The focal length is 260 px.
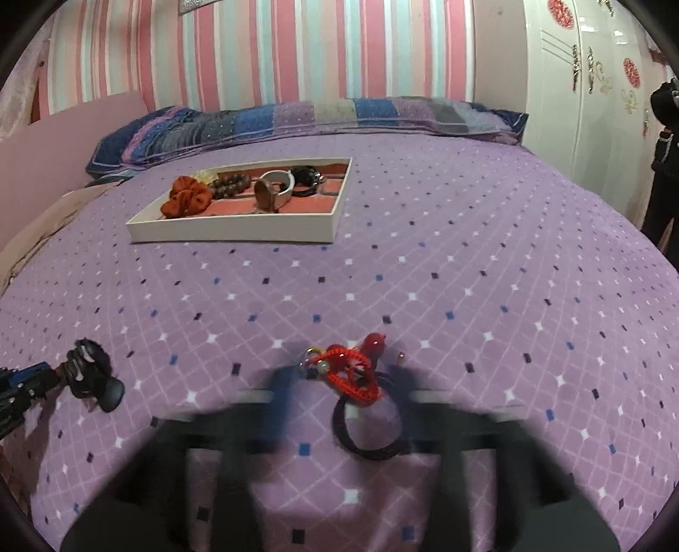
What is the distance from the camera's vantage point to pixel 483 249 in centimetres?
26.7

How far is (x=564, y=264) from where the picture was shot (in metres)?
0.236

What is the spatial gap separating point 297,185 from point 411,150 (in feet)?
1.277

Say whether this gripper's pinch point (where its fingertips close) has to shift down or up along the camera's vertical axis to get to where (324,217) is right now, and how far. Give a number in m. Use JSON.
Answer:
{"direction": "up", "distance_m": 0.100}

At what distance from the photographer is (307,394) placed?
14.8 cm

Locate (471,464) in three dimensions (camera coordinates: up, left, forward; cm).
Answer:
(-10.1, -7.1, 10.2)

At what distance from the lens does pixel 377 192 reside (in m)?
0.397

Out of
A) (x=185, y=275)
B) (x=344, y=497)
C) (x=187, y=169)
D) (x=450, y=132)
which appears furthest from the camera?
(x=450, y=132)

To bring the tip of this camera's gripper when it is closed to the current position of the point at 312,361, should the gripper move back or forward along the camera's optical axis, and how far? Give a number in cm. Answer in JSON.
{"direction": "forward", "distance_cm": 3.5}

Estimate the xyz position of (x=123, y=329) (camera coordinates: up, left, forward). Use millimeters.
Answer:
(-49, 211, 186)

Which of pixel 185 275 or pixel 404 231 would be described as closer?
pixel 185 275

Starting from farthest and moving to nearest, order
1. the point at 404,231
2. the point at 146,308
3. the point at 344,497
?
the point at 404,231
the point at 146,308
the point at 344,497

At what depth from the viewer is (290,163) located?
0.462m

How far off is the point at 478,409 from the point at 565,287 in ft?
0.617

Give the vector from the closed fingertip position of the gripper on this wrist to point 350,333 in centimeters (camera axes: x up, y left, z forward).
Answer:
(-0.4, -0.6, 6.0)

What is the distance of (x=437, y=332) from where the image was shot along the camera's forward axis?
18.5 cm

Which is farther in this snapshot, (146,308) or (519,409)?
(146,308)

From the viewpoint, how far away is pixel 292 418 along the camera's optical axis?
0.445ft

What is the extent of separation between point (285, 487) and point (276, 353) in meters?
0.093

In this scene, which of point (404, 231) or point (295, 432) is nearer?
point (295, 432)

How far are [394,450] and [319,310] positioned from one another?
12.3cm

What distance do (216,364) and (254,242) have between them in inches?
6.62

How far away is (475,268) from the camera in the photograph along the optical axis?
9.53 inches

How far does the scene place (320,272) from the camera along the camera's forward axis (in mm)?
248

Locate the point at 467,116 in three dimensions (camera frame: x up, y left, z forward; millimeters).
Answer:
(748, -587, 935)

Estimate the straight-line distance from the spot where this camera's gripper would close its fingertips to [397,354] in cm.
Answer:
6.0

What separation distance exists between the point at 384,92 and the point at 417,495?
1.768 m
